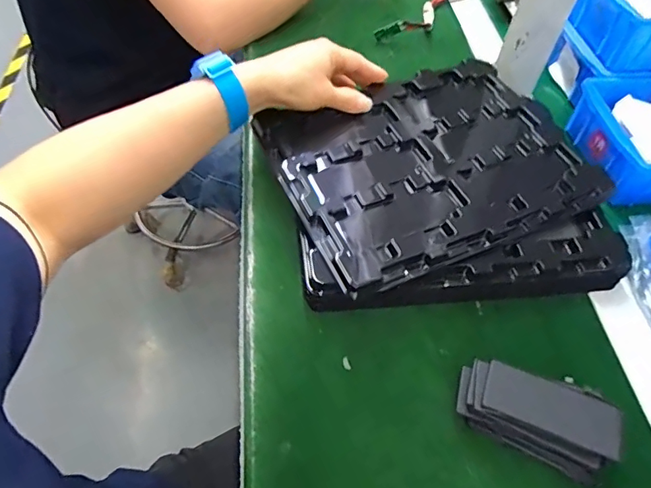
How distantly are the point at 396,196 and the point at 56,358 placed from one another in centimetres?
107.6

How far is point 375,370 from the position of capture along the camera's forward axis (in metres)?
0.37

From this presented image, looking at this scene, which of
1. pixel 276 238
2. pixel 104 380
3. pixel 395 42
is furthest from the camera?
pixel 104 380

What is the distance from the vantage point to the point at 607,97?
508 millimetres

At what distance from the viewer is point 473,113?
0.49m

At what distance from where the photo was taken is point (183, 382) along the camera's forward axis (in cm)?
122.5

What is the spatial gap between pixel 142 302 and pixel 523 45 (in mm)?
1046

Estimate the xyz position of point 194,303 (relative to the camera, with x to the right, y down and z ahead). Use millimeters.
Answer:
(-341, 153, 1242)

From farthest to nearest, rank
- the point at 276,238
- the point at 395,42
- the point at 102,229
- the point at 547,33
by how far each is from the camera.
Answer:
the point at 395,42
the point at 547,33
the point at 276,238
the point at 102,229

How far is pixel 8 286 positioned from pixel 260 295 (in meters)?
0.18

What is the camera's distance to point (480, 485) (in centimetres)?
32.8

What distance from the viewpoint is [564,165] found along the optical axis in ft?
1.47

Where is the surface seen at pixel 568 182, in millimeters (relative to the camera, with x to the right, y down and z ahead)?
(221, -56, 433)

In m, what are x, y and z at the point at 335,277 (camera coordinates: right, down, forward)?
(0.008, 0.026, 0.370)

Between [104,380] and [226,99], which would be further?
[104,380]

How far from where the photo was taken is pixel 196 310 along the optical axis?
1245 millimetres

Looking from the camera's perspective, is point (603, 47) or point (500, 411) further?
point (603, 47)

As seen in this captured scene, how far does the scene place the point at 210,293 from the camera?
1.25m

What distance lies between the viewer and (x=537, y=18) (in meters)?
0.50

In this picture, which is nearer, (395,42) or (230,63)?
(230,63)

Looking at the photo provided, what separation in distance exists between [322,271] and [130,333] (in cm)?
99.9

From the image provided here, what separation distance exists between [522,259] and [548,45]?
267mm

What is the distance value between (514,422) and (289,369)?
163 millimetres
